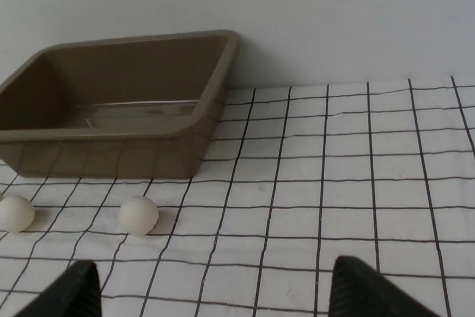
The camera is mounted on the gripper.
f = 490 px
With the gripper opened to 0.07 m, will the ball at [139, 210] fit between the fingers? Answer in JSON.
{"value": true}
What's the depth of the ball at [139, 210] in this frame (m)? Answer in JSON.
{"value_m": 0.479}
